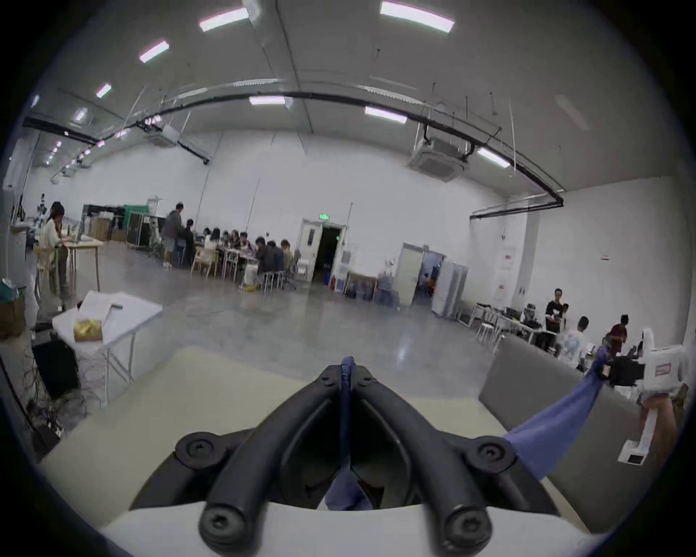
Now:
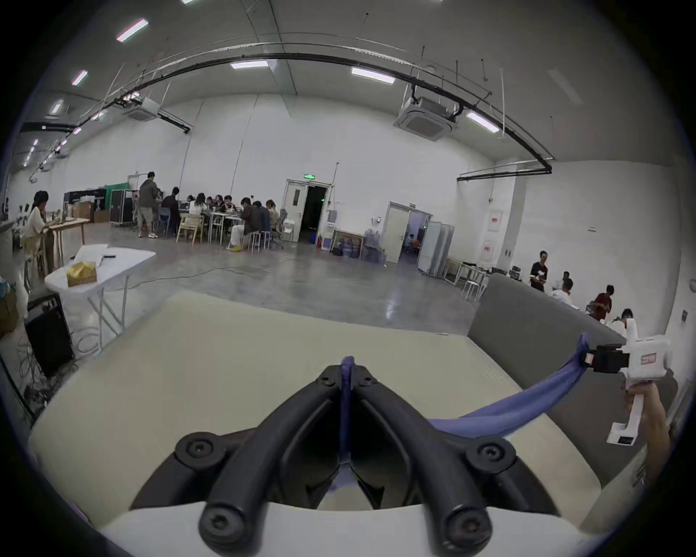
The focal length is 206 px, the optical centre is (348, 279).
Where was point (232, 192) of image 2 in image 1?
[248, 226]
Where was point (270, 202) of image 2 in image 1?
[284, 243]
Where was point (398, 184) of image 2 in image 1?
[411, 224]
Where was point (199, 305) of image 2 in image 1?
[205, 365]
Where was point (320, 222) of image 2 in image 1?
[334, 263]
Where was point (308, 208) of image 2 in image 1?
[322, 249]
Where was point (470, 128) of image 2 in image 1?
[481, 166]
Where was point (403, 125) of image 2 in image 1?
[416, 167]
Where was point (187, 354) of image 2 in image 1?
[191, 421]
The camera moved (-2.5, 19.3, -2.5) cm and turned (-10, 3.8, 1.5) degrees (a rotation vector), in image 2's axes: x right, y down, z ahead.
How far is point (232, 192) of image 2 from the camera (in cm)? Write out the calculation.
Match in image 1: (248, 226)
Lens distortion: too large to triangulate
Estimated depth ~ 606.6 cm
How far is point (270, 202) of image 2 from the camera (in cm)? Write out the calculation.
Match in image 1: (284, 243)
Lens distortion: too large to triangulate
Estimated depth ~ 499.3 cm
